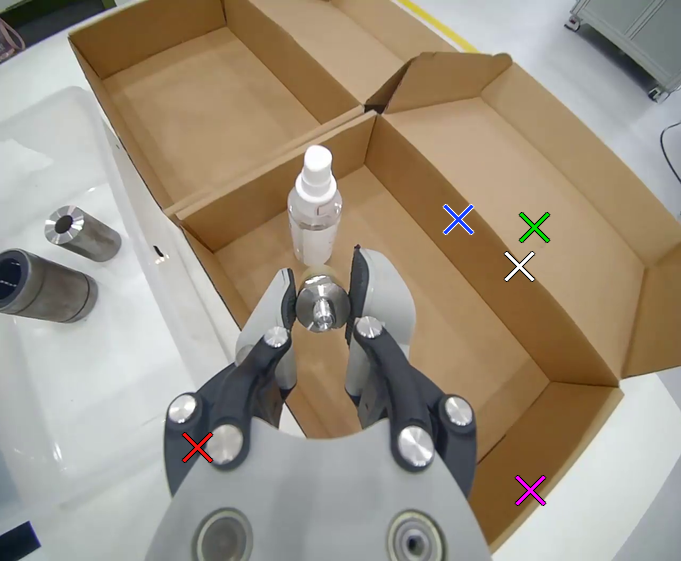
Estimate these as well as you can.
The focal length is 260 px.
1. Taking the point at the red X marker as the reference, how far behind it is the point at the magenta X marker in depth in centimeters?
9.9 cm
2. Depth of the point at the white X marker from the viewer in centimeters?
20.8 cm
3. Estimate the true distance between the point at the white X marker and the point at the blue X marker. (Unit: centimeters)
6.6 cm
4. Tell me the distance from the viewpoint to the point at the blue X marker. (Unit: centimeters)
23.6 cm
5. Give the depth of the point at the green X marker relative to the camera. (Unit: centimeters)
23.2 cm
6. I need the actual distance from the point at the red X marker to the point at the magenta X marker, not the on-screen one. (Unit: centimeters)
22.6 cm
